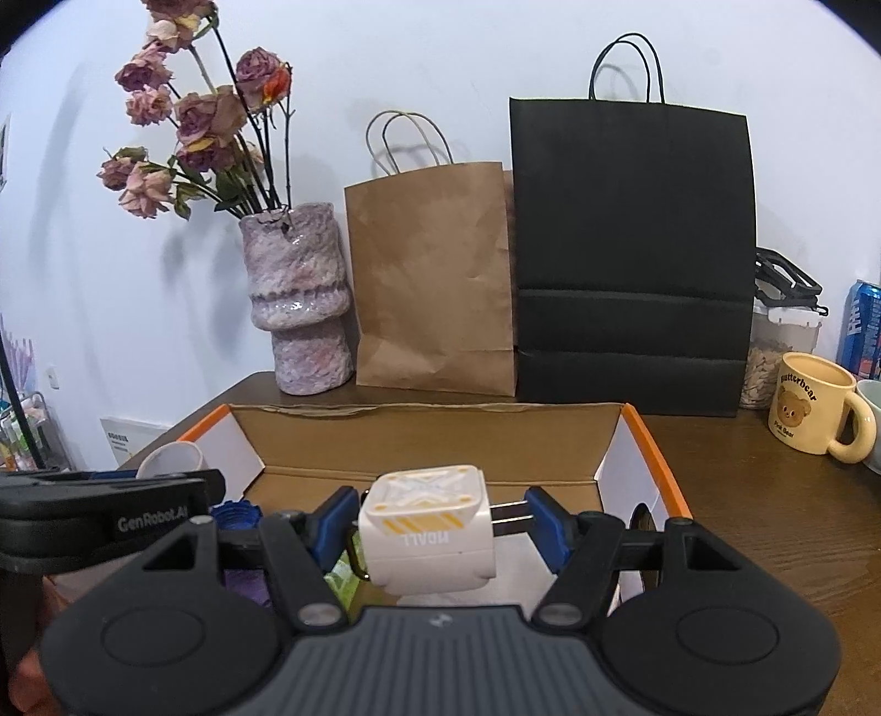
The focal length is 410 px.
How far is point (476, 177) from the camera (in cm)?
41.2
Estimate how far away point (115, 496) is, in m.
0.088
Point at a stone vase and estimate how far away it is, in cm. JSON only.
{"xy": [295, 264], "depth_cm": 44.5}
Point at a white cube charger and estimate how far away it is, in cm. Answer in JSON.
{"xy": [423, 523], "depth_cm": 11.4}
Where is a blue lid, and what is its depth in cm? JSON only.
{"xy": [230, 515], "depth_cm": 26.7}
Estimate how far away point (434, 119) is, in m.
0.437
